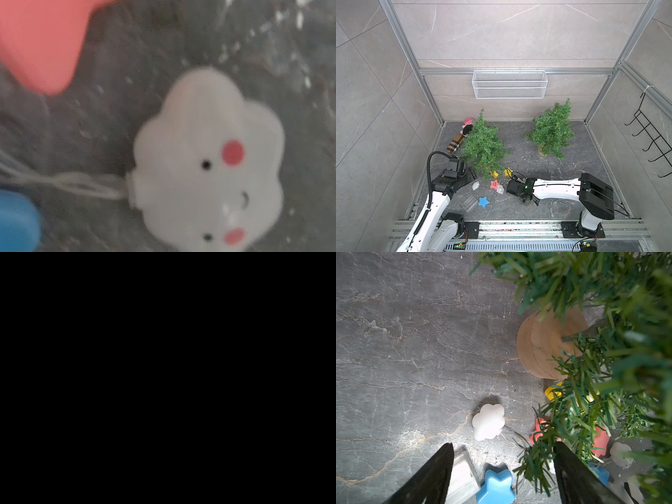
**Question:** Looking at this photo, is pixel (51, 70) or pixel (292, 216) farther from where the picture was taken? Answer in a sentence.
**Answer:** Pixel (292, 216) is further away.

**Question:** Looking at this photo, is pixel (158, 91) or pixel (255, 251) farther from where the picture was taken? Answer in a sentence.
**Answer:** Pixel (255, 251) is further away.

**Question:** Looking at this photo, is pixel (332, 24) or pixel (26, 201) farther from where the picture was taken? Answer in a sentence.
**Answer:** Pixel (332, 24) is further away.

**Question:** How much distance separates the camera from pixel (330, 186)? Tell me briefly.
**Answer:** Around 15.6 centimetres.

